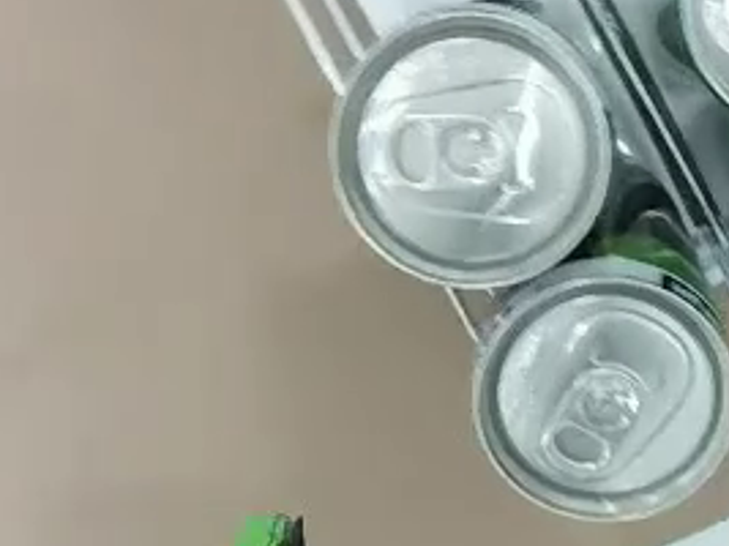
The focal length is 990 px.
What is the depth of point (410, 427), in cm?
36.5
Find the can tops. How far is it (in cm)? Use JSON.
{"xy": [604, 383], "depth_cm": 19.6}
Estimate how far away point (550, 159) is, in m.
0.186
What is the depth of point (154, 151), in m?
0.355
